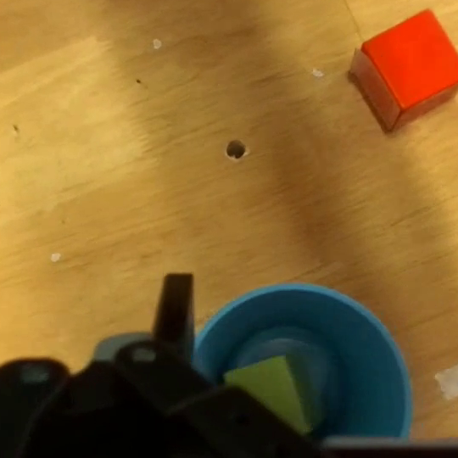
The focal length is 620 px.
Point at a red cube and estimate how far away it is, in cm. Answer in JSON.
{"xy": [410, 72], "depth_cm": 28.1}
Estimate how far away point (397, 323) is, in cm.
29.4
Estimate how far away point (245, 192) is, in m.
0.306
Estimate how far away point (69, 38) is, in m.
0.322
